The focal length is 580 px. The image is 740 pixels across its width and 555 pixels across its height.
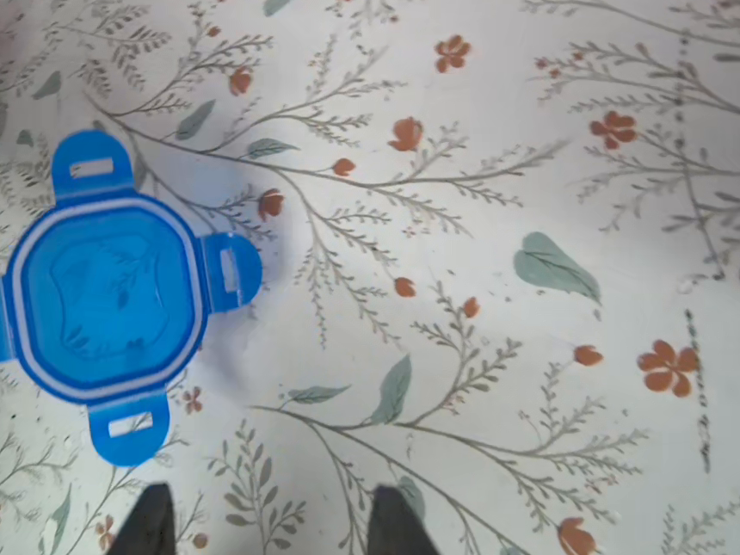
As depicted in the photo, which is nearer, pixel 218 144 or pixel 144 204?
pixel 144 204

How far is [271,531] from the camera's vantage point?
0.26m

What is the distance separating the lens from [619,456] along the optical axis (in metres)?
0.22

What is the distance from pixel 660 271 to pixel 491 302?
2.23 inches

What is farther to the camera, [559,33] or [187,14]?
[187,14]

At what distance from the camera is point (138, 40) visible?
0.35 meters

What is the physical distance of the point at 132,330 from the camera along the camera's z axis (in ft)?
0.67

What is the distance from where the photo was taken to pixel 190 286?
211 millimetres

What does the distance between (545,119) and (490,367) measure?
0.313 ft

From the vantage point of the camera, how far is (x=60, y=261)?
0.633 feet

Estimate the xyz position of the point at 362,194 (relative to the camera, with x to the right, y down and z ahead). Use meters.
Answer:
(-0.005, -0.037, 0.267)

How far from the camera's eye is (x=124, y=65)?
1.140 feet

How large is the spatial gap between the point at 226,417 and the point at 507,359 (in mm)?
128

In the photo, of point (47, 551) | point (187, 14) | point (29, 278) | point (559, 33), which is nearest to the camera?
point (29, 278)

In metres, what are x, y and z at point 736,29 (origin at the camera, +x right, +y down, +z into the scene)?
(0.130, -0.085, 0.225)

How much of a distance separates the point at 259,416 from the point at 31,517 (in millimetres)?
153

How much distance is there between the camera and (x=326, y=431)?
25.5 cm

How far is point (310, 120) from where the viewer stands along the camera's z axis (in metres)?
0.28

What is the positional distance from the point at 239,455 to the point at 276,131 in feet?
0.49

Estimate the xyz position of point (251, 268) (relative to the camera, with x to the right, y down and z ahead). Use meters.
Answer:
(-0.051, -0.004, 0.241)

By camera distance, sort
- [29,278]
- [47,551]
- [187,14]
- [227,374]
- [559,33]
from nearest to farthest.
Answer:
[29,278], [559,33], [227,374], [47,551], [187,14]

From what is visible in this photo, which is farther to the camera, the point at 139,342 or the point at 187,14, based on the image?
the point at 187,14

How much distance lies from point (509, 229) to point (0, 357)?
19.9 cm
